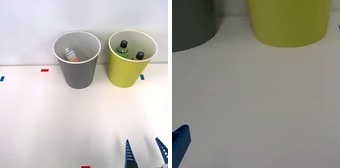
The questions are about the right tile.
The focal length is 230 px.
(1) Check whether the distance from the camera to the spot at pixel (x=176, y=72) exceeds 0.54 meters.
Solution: No.
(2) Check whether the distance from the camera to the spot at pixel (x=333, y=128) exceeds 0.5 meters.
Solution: No.
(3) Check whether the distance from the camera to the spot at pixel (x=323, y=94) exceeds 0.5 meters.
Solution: No.
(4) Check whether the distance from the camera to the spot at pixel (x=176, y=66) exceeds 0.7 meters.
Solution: No.
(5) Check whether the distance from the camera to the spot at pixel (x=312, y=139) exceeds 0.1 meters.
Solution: Yes.
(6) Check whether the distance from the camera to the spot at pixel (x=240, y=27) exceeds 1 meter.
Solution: No.
